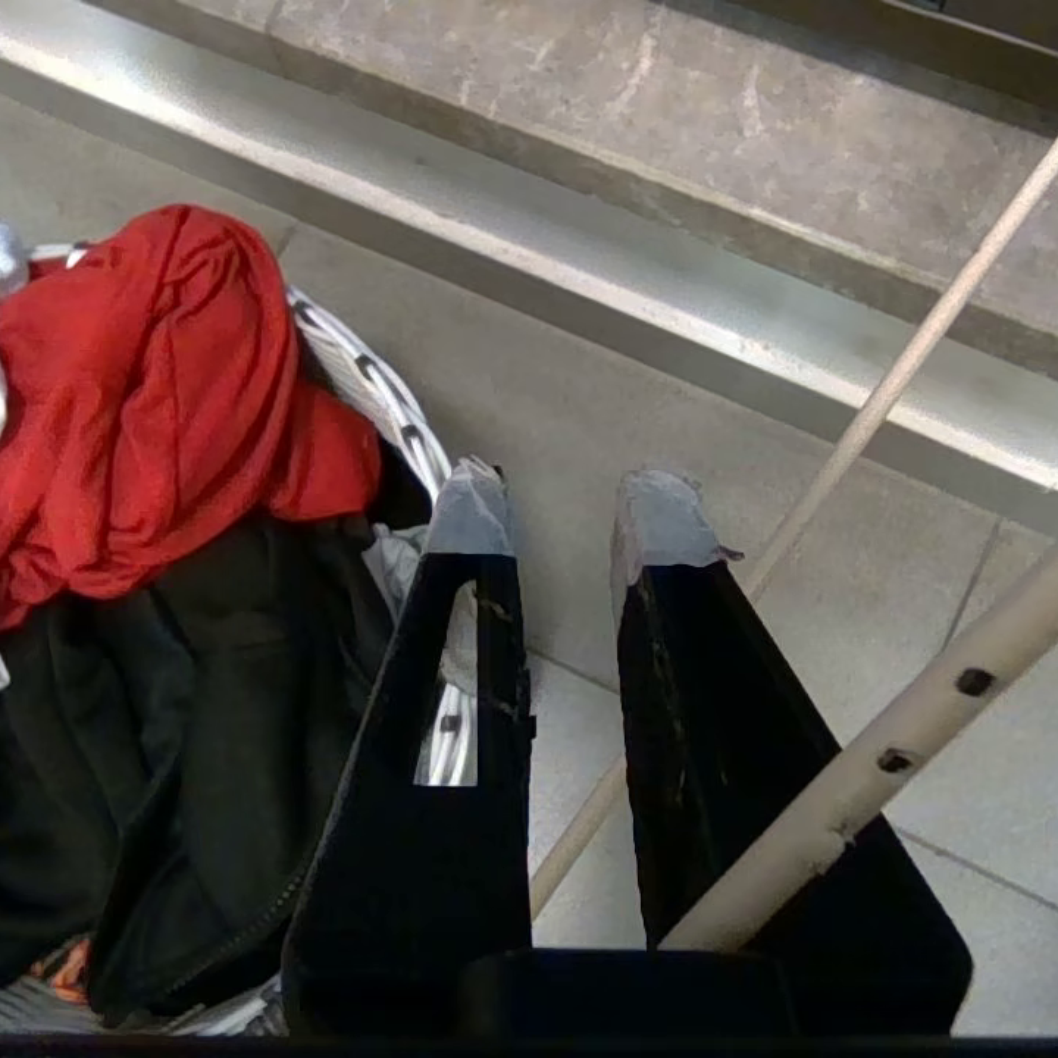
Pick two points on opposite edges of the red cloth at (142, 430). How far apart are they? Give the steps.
Physical span: about 12.6 cm
Edges: (82, 260), (186, 553)
Span in pixels = sqrt((186 - 82)^2 + (553 - 260)^2) = 311 px
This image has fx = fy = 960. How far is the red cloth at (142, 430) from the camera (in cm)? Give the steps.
Depth = focal length * physical span / span in pixels = 960 * 12.6 / 311 = 38.9 cm
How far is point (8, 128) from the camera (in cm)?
84.3
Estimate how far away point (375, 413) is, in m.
0.42
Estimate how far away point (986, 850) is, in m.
0.65
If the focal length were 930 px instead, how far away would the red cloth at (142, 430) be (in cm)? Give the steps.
Depth = focal length * physical span / span in pixels = 930 * 12.6 / 311 = 37.7 cm
